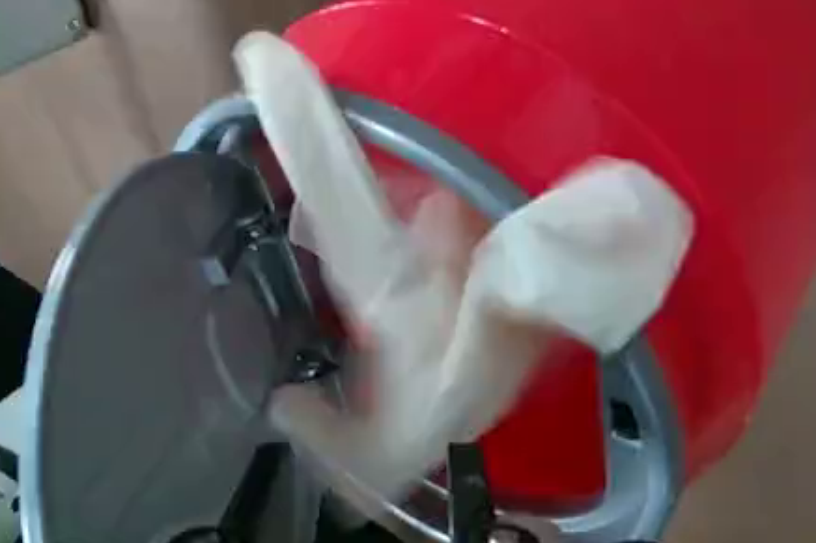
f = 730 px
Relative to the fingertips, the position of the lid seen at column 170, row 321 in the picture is higher.
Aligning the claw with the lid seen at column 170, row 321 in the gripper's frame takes 5 centimetres left and 3 centimetres up.
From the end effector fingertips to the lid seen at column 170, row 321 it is 6 centimetres.
